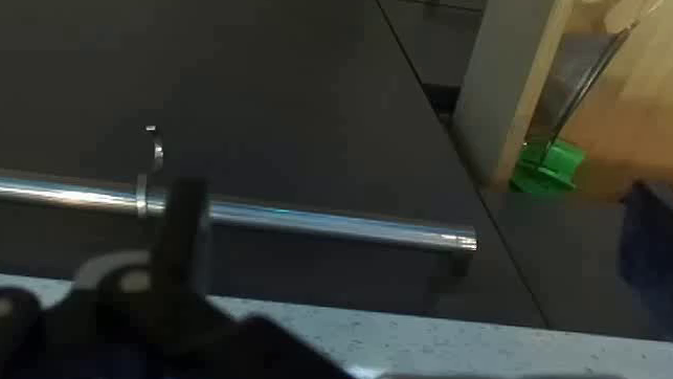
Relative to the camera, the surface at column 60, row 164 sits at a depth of 423 mm.
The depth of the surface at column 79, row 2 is 642 mm.
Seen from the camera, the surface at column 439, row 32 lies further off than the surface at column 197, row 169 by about 318 mm.
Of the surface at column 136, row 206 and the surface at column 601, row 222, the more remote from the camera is the surface at column 601, row 222.
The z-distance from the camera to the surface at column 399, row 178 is 494 mm.
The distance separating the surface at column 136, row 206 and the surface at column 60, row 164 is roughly 75 mm.
